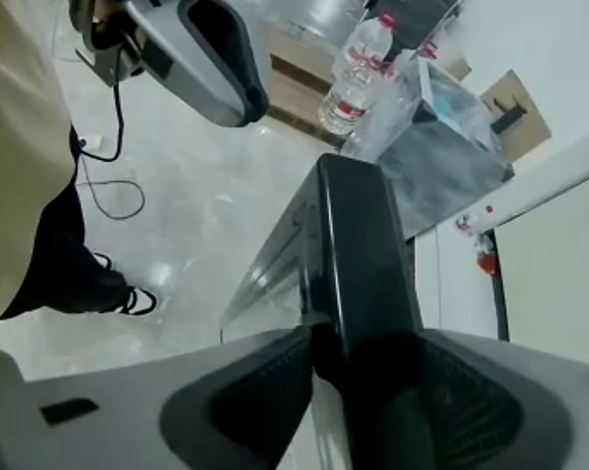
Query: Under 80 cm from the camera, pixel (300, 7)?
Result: nope
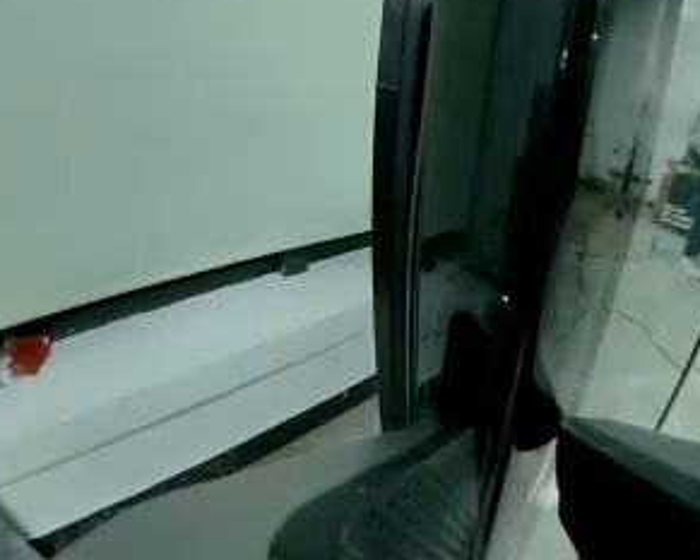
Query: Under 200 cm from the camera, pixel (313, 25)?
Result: yep
